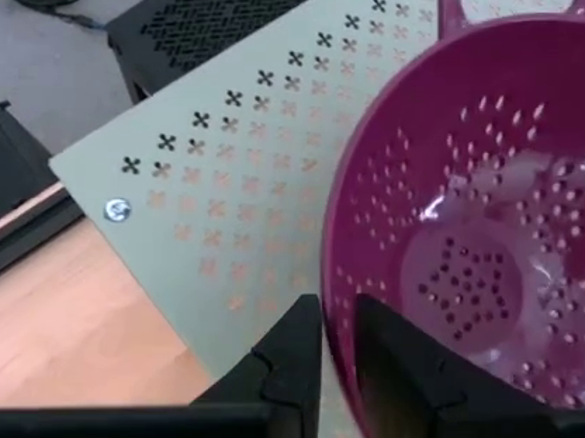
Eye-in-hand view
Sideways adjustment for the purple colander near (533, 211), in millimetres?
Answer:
75 mm to the right
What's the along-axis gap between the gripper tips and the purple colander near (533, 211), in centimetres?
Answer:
5.6 cm
